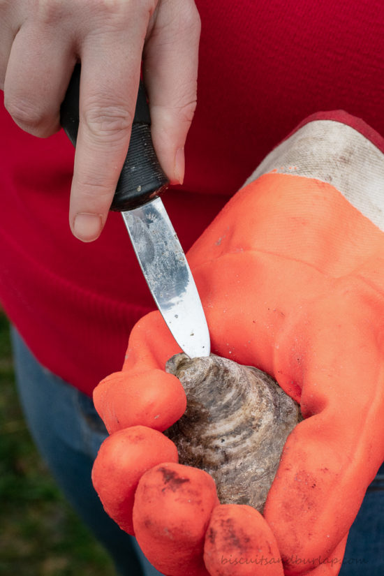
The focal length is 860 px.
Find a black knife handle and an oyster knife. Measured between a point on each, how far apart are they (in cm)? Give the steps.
Black knife handle: pixel (138, 153), depth ≈ 33.4 cm
Oyster knife: pixel (150, 227), depth ≈ 33.4 cm
Gap in the image plane ≈ 2.9 cm
Depth gap = 33.4 - 33.4 = 0.0 cm
Straight-line distance = √(gap in the image plane² + depth gap²) = √(2.9² + 0.0²) = 2.9 cm
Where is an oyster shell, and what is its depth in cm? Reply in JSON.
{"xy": [232, 425], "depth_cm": 30.8}
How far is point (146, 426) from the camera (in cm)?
29.7
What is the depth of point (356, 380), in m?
0.302
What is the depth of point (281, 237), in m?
0.331
